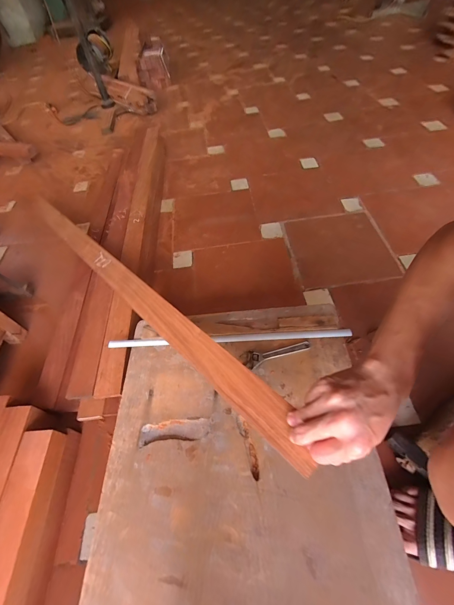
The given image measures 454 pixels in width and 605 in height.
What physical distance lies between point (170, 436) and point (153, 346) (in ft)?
0.589

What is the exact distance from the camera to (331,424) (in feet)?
0.901

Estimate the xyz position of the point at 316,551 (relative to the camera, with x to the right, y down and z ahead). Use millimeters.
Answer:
(121, 336, 379)

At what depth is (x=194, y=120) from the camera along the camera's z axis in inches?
59.13

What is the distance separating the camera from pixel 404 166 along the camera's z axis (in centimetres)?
113.2

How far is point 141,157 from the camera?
1059 mm

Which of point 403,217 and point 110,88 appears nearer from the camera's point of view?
point 403,217

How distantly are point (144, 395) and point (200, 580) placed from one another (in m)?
0.276

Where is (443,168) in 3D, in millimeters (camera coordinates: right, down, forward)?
(824, -508, 1068)

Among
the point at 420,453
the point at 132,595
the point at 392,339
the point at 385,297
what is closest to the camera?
the point at 392,339

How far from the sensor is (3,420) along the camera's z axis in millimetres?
532

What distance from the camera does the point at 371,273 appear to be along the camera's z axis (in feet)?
2.698

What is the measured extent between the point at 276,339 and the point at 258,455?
8.35 inches

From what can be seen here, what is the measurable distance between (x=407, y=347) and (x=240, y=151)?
1176 mm

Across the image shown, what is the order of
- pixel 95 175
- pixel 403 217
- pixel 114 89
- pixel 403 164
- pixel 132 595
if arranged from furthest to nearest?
pixel 114 89
pixel 95 175
pixel 403 164
pixel 403 217
pixel 132 595

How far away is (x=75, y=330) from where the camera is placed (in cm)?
71.7

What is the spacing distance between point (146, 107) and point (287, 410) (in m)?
1.676

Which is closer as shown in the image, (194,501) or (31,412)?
(194,501)

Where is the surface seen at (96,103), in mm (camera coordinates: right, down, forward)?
(-757, -1156, 1633)

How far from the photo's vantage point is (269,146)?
4.107ft

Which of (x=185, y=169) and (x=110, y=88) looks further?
(x=110, y=88)

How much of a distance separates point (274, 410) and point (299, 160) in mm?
1123

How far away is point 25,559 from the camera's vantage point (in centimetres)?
44.5
